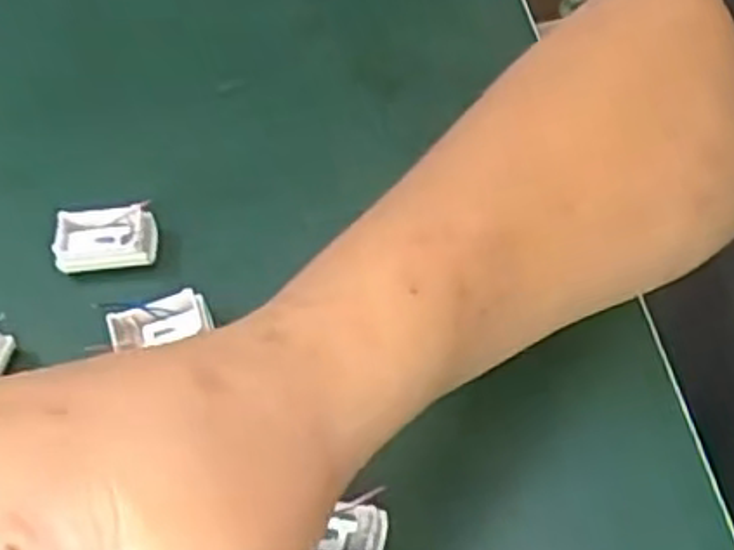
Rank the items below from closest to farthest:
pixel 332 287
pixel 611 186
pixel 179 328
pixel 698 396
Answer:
pixel 332 287 < pixel 611 186 < pixel 179 328 < pixel 698 396

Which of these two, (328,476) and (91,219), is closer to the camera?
(328,476)

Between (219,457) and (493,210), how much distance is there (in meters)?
0.110

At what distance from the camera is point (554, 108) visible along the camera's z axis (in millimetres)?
302

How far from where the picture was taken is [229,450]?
0.218 m

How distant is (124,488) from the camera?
204 millimetres

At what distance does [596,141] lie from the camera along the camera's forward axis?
29.5 centimetres

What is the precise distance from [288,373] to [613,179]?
0.125 meters

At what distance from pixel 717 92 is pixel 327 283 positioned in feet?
0.484

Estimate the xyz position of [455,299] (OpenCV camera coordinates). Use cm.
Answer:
(2.4, 0.7, 26.3)

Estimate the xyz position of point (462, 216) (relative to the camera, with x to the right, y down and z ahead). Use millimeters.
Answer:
(28, -17, 281)

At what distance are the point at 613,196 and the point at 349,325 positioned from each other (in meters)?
0.101

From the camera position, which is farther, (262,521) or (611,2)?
(611,2)

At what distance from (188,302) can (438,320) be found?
140 mm

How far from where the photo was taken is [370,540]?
12.25 inches

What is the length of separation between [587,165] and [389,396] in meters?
0.099

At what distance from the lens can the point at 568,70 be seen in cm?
31.0

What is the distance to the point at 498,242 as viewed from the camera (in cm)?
27.5

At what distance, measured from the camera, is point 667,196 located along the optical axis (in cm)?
30.4

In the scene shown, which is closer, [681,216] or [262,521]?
[262,521]

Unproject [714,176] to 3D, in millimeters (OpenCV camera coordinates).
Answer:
(115, -33, 310)

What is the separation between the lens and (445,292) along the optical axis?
0.262 m

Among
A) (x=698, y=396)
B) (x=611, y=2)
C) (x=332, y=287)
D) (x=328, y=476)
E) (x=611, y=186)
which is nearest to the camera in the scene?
(x=328, y=476)
